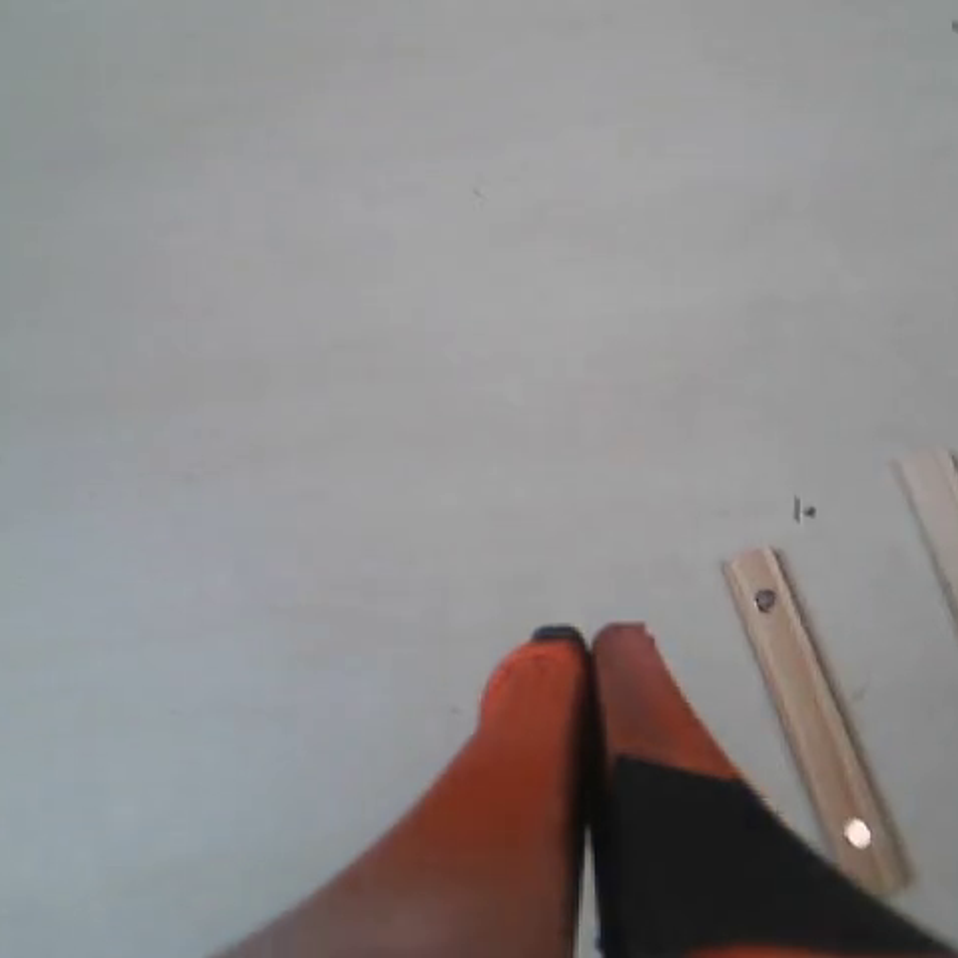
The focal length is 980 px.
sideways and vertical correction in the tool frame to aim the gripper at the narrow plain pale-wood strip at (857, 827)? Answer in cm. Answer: right by 8.3 cm, down by 14.7 cm
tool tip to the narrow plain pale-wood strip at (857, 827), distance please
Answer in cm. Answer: approx 22.0 cm
